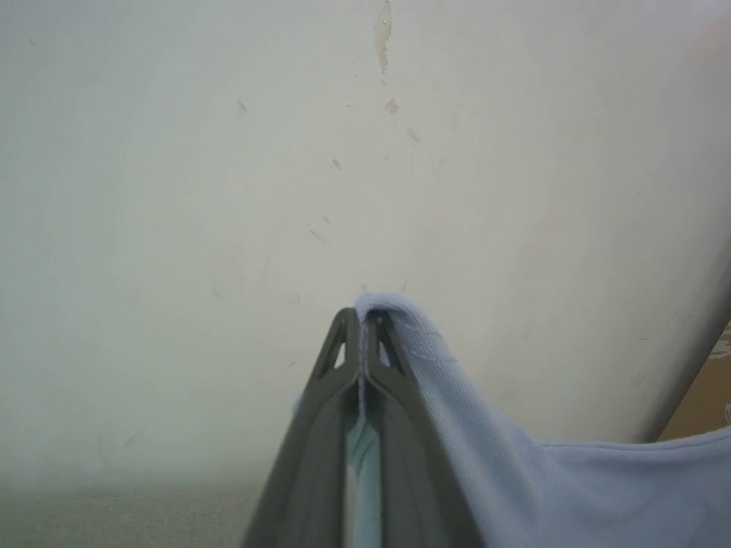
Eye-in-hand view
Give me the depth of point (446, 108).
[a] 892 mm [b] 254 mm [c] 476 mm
c
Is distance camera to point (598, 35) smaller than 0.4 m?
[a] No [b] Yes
a
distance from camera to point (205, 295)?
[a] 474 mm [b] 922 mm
a
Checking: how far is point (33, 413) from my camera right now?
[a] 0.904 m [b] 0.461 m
b
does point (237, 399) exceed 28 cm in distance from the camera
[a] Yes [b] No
a
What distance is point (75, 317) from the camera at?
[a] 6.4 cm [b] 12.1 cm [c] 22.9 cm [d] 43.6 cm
d
